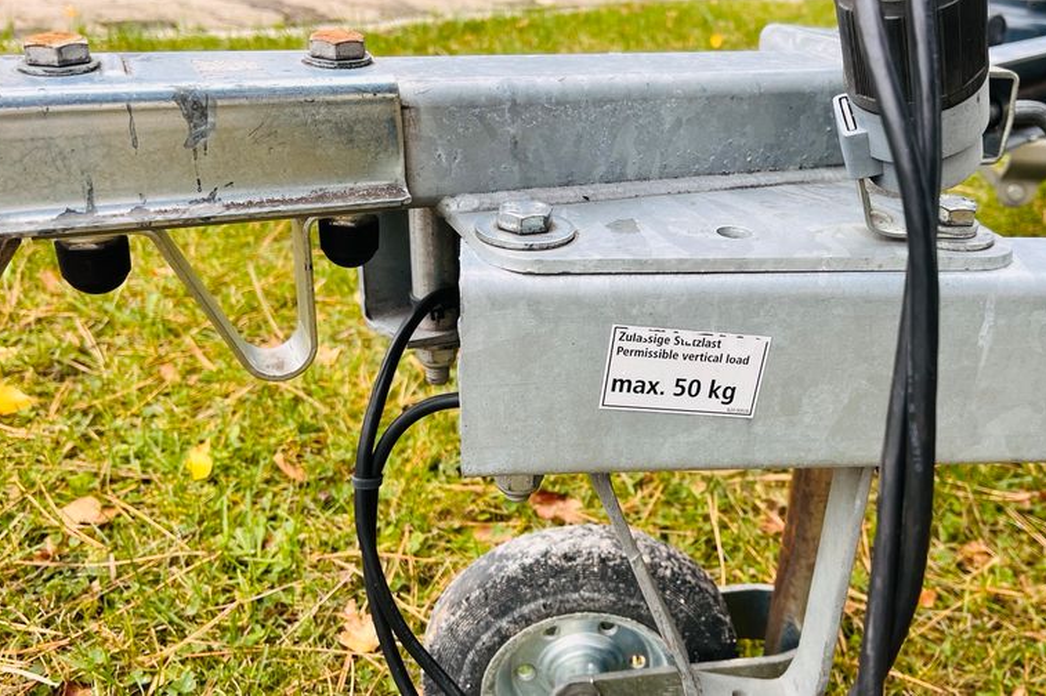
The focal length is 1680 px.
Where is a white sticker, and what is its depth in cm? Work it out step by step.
Location: (683, 372)
Edge pixels: (607, 370), (763, 373)
Apparent span = sqrt((763 - 607)**2 + (373 - 370)**2) = 156 px
Real span ~ 6.7 cm
Depth = focal length * real span / apparent span = 1680 * 6.7 / 156 = 72.2 cm
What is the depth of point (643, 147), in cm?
81.0
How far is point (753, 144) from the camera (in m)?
0.840
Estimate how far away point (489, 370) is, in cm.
70.0
